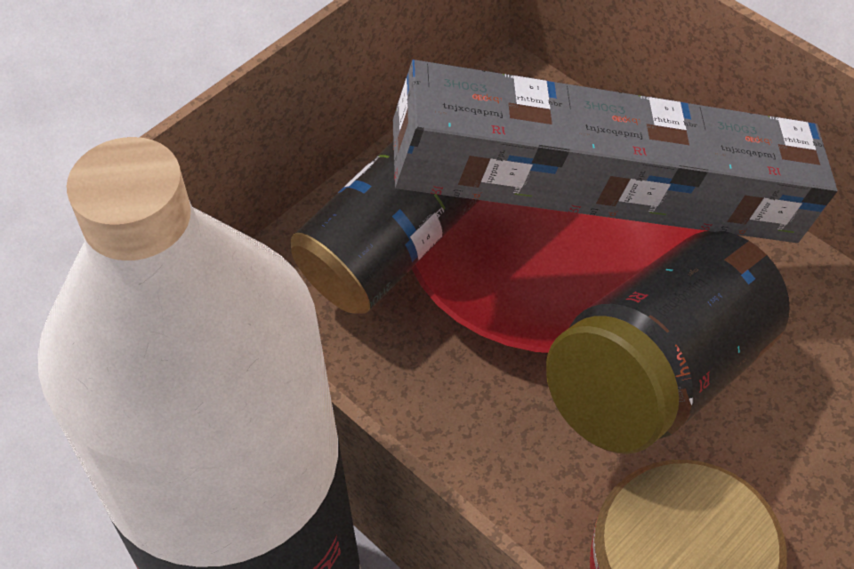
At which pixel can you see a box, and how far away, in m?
[608,154], 0.558 m

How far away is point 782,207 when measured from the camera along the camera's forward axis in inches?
23.24

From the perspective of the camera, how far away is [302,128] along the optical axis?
2.250ft

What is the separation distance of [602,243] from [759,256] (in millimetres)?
125

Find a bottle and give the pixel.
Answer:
(192, 379)

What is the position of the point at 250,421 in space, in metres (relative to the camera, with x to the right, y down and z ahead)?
(-0.052, 0.041, 0.379)

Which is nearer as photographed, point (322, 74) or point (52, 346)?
point (52, 346)

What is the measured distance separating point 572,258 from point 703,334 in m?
0.16

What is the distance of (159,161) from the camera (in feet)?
1.12

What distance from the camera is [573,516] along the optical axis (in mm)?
611

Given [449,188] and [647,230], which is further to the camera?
[647,230]

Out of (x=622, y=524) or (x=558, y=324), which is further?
(x=558, y=324)

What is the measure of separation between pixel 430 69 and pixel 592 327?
13.5 cm

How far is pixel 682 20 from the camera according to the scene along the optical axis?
67.2 centimetres

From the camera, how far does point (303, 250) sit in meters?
0.62

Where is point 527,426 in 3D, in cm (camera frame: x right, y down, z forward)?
(5.1, 7.1, 64.0)

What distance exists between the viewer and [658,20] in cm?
68.6

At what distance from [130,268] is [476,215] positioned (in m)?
0.38

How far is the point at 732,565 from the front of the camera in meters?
0.56
